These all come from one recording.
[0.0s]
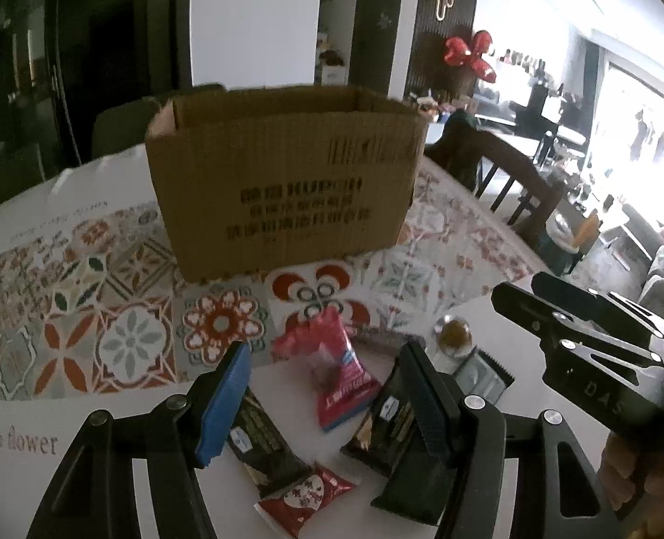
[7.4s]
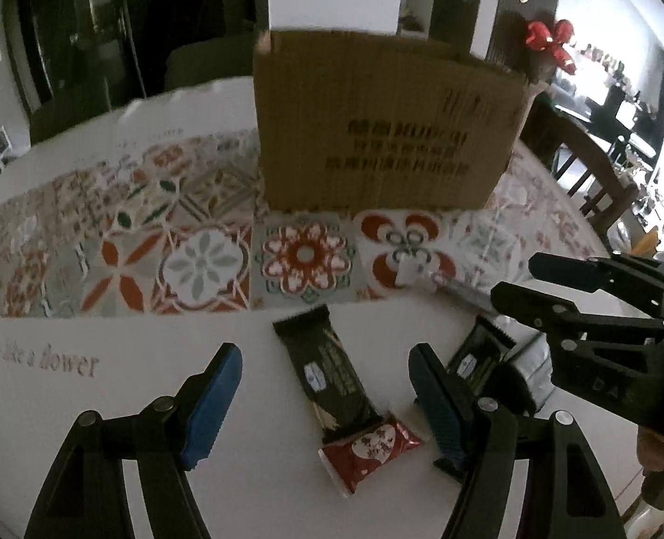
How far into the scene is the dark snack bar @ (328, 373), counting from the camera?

roughly 172 millimetres

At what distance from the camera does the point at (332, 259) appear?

roughly 237 millimetres

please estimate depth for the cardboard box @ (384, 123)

roughly 195 millimetres

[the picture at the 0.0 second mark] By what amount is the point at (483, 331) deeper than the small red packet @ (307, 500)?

roughly 120 millimetres

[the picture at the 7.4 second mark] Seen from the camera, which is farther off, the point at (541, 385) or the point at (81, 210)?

the point at (81, 210)

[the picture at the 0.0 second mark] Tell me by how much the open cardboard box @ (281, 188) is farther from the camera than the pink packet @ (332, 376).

roughly 30 millimetres

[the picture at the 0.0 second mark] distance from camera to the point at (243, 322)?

roughly 236 millimetres

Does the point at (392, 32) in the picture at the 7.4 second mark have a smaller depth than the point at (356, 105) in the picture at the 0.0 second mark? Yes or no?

no

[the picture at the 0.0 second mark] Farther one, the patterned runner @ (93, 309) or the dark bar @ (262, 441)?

the patterned runner

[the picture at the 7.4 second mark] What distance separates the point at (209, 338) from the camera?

roughly 190 millimetres

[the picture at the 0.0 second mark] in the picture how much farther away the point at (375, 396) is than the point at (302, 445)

roughly 28 millimetres

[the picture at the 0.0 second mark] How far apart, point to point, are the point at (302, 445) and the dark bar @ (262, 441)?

roughly 28 millimetres

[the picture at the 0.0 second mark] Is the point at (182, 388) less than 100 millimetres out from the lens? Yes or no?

no

